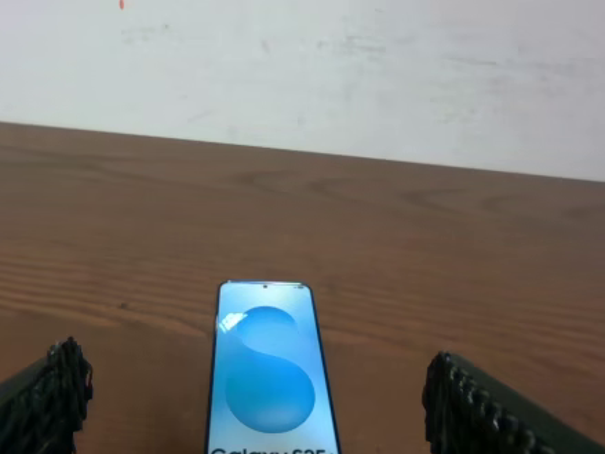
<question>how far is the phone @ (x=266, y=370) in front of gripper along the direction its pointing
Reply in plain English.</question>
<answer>The along-axis distance from the fingertips to the phone @ (x=266, y=370) works out to 5.7 inches.</answer>
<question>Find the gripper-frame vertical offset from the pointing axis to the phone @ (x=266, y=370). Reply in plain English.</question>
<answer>The up/down offset of the phone @ (x=266, y=370) from the tool axis, in the end effector's frame, is 5.6 inches down.</answer>
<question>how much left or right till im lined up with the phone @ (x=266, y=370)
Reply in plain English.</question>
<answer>The lateral offset of the phone @ (x=266, y=370) from the gripper fingertips is 0.3 inches right.</answer>
